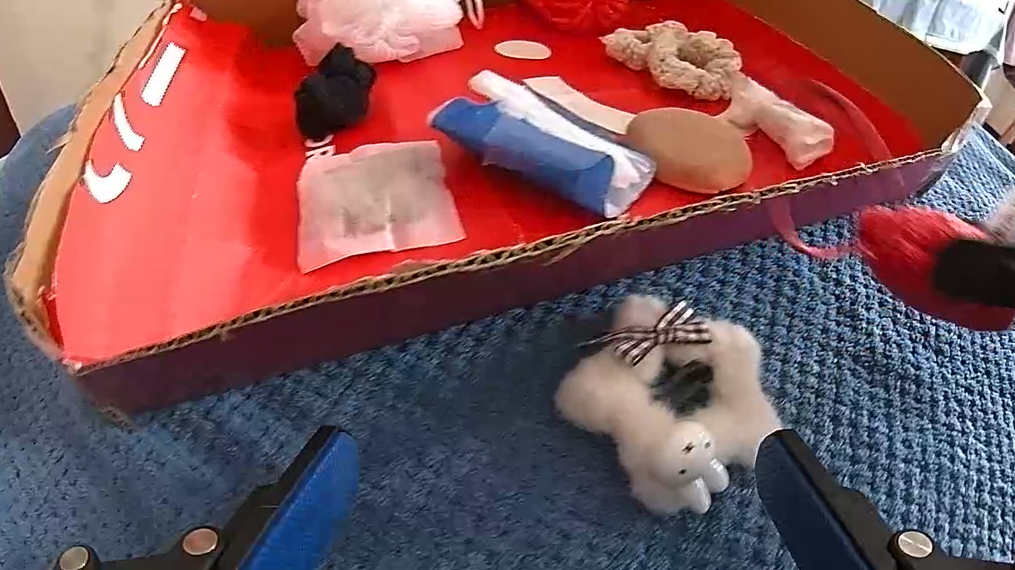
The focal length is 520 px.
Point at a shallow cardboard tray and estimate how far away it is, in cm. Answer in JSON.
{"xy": [475, 258], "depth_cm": 11.4}
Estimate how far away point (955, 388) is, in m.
0.15
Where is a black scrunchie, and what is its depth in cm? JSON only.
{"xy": [335, 89], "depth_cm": 19.5}
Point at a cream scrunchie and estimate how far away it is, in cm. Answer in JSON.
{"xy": [675, 50], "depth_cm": 24.2}
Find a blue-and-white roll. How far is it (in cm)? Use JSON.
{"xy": [543, 151], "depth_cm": 16.9}
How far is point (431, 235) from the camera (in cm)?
16.7
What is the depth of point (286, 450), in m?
0.12
